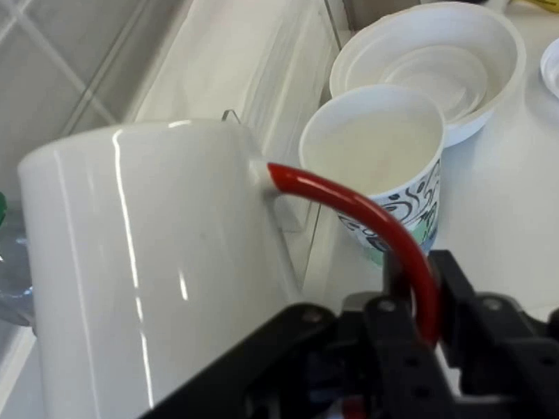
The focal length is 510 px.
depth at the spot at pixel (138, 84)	16.5in.
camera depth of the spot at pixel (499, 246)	14.0in.
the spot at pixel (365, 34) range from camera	18.1in.
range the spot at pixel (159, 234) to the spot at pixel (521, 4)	19.5in.
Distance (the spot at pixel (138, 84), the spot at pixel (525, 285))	12.9in.
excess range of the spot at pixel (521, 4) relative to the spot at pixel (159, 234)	14.1in.
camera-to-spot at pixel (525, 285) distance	13.1in.
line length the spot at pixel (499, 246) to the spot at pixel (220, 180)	10.9in.
